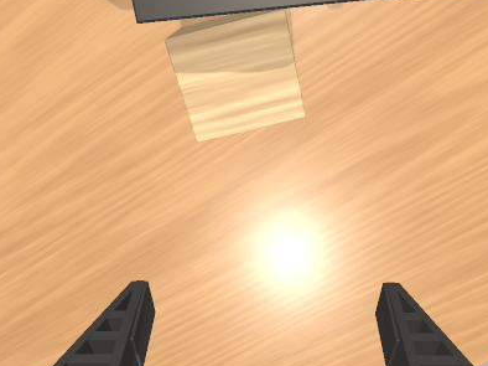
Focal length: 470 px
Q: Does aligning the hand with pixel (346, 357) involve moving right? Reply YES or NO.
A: YES
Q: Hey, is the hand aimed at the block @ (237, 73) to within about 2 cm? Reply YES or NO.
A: NO
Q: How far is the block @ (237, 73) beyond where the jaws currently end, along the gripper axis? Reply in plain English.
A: Estimated 6.9 cm.
